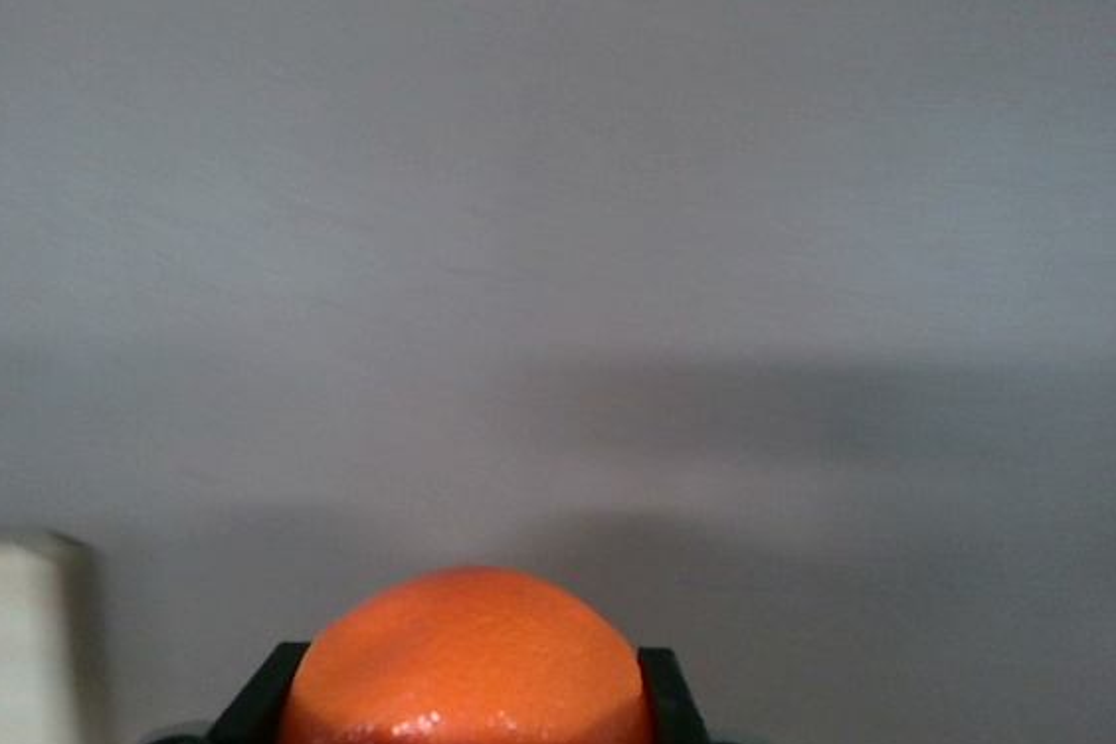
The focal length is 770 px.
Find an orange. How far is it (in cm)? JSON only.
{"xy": [465, 733], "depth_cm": 11.8}
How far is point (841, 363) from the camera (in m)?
0.241
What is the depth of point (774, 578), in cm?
25.0
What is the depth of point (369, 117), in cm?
23.3
